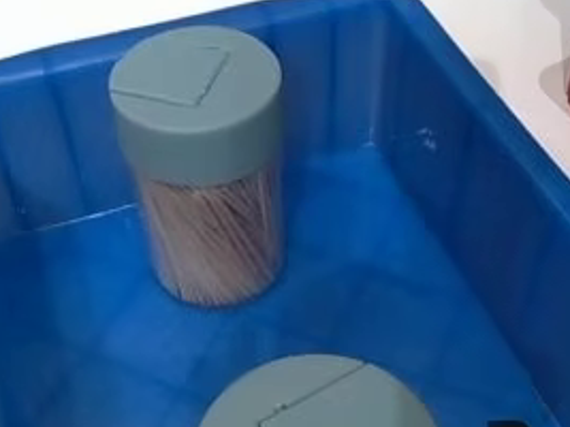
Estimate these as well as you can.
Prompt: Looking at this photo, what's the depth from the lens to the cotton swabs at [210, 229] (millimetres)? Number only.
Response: 251

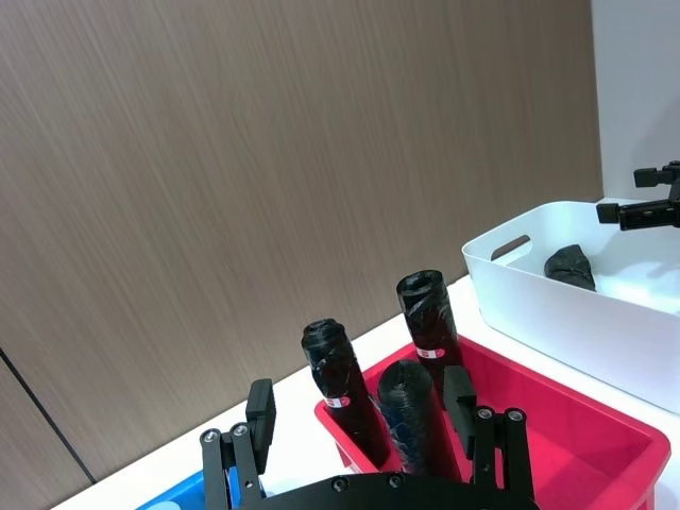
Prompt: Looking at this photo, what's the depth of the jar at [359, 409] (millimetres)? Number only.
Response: 387

